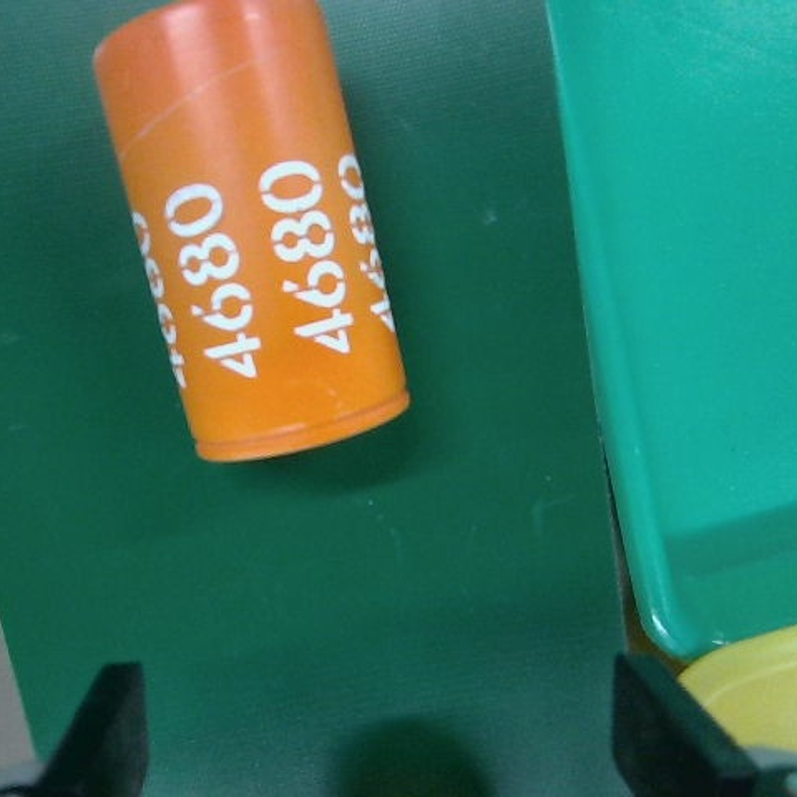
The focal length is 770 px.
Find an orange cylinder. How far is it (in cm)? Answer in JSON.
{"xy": [220, 90], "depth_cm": 13.3}
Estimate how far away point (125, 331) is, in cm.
17.2
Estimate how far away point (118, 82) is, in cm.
13.9
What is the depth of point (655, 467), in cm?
25.6
